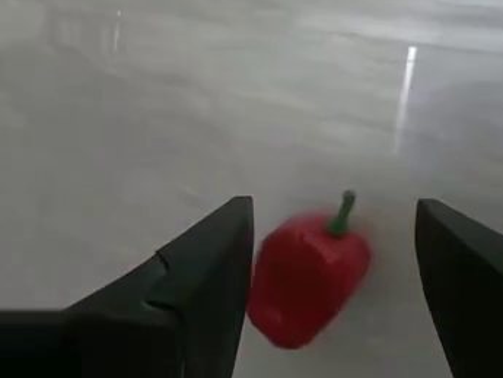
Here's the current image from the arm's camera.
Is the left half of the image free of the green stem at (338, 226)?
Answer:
Yes
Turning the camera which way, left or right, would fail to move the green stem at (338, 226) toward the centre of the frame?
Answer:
Left
